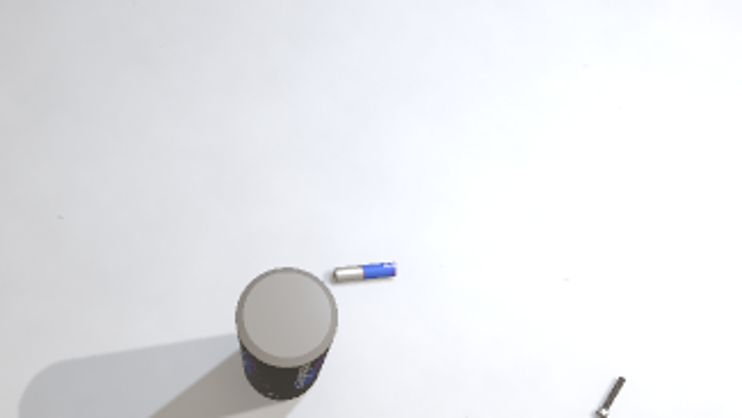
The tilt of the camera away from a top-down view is 25 deg.
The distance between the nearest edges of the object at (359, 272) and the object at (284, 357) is 4.3 cm.
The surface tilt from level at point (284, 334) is 0 deg.
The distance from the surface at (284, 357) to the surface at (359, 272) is 16.1 cm.
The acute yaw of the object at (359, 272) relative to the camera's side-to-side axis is 9 deg.
